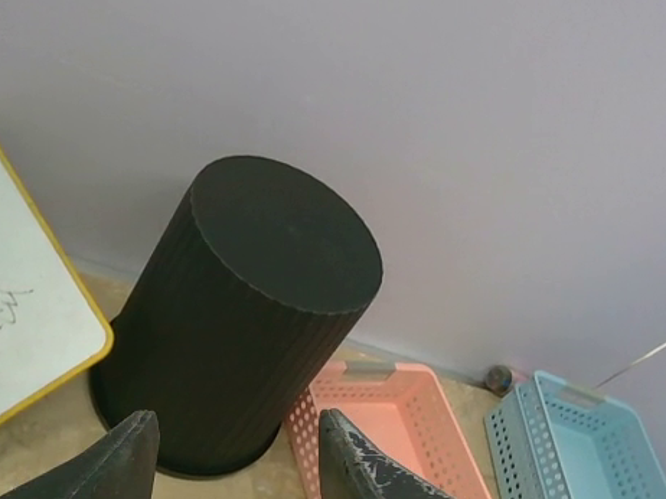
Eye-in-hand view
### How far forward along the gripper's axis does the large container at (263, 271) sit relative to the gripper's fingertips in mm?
242 millimetres.

